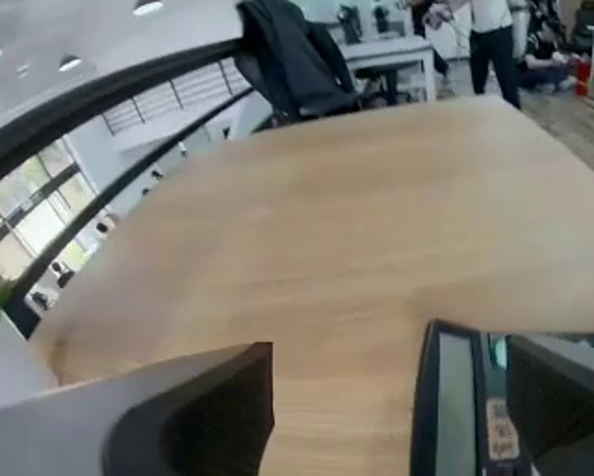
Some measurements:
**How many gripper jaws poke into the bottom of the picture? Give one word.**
Two

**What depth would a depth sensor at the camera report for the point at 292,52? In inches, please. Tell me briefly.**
I'd say 44.3 inches.

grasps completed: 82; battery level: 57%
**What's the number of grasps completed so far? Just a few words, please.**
82 grasps

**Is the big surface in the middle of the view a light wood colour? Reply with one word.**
Yes

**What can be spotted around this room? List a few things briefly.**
Wooden tabletop, dark jacket, white desk, people, windows, ceiling lights, gripper jaws

